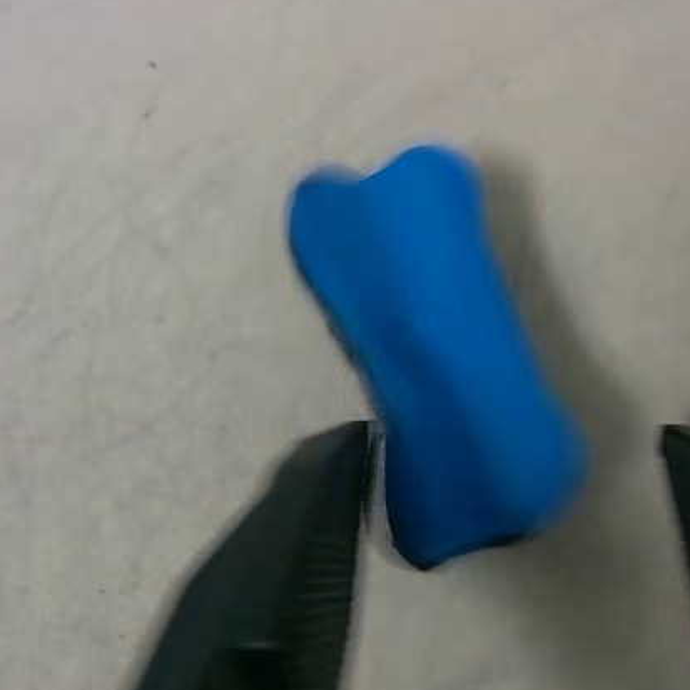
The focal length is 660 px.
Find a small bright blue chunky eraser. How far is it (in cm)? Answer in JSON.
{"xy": [485, 460], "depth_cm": 9.8}
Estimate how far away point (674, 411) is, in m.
0.114
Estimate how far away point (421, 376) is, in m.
0.105
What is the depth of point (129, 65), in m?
0.152
